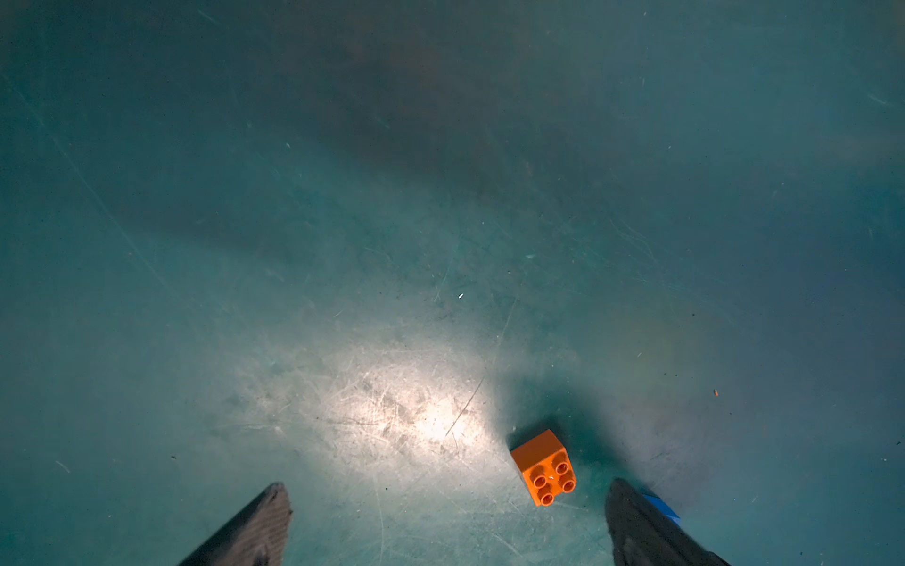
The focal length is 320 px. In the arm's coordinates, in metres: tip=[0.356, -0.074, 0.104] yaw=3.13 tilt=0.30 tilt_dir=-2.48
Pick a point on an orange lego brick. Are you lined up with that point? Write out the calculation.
Orange lego brick: at (542, 458)
Going straight down, the gripper lands at: (410, 346)
Error right in the picture ≈ 0.079 m
Error up in the picture ≈ -0.073 m
Picture right, in the arm's axes = (cos(yaw), sin(yaw)) = (cos(3.13), sin(3.13)) = (-1.000, 0.012)
Picture up, in the arm's axes = (-sin(yaw), cos(yaw)) = (-0.012, -1.000)
Move = error right * picture right + error up * picture up = 0.079 * (-1.000, 0.012) + (-0.073) * (-0.012, -1.000) = (-0.078, 0.074) m
Target = tip + move = (0.356, -0.074) + (-0.078, 0.074) = (0.278, 0.000) m
Length of the move = sqrt((-0.078)^2 + 0.074^2) = 0.108 m
Lined up (within 0.02 m)? 0.108 >= 0.02, so no
